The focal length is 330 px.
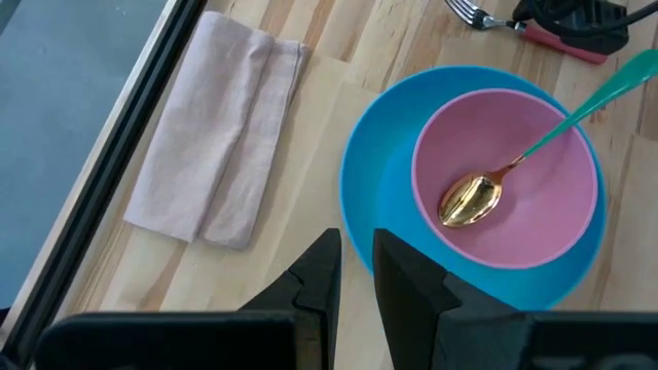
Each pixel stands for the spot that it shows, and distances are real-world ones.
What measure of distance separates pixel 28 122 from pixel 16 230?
41.1 centimetres

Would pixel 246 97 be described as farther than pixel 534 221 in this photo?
Yes

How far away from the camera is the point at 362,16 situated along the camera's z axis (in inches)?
15.22

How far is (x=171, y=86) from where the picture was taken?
0.362 metres

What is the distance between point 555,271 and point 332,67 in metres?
0.308

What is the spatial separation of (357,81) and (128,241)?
29.9 cm

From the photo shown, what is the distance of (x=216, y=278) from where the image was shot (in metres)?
0.338

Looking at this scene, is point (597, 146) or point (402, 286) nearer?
point (402, 286)

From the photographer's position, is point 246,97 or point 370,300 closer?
point 370,300

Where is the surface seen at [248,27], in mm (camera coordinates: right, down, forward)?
(-91, -175, 360)

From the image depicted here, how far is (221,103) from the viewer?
358 mm

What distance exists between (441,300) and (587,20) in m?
0.386

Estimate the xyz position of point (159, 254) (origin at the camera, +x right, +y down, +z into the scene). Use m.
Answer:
(-0.178, 0.068, 0.342)

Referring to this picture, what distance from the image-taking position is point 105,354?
34mm

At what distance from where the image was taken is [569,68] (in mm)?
374

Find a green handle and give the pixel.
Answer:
(588, 107)

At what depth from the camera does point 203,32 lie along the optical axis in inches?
13.84

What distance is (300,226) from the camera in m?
0.346
